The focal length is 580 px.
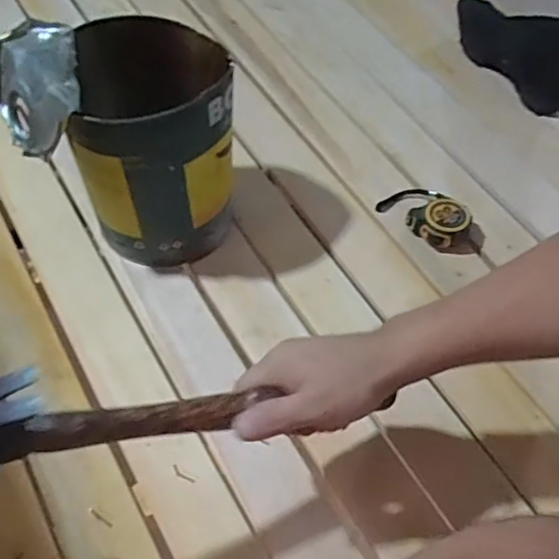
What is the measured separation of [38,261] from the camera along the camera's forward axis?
682 mm

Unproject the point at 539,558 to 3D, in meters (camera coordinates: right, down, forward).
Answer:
(0.185, 0.199, 0.390)

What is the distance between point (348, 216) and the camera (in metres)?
0.73

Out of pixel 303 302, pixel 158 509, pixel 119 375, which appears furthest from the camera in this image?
pixel 303 302

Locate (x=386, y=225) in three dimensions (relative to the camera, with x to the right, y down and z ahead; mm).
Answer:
(132, -64, 728)

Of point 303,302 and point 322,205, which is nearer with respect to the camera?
point 303,302

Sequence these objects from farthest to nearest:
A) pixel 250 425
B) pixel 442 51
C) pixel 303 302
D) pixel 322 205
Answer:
pixel 442 51
pixel 322 205
pixel 303 302
pixel 250 425

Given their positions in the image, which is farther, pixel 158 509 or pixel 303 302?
pixel 303 302

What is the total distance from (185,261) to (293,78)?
14.15 inches

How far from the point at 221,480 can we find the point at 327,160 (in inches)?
17.67

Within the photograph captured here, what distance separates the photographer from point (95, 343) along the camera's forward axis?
61.6 cm

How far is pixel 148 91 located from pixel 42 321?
26.9 cm

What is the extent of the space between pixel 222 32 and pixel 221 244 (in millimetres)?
416

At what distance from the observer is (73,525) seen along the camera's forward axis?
506 mm

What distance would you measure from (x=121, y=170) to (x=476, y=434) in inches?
17.24

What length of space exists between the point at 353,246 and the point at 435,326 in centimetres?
29.9

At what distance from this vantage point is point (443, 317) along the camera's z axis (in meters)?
0.41

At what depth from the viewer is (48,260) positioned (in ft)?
2.24

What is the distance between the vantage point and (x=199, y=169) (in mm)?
595

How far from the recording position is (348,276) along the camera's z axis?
683mm

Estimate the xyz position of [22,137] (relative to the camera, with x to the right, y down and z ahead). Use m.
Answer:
(-0.253, -0.137, 0.591)

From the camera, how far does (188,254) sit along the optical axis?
2.195ft
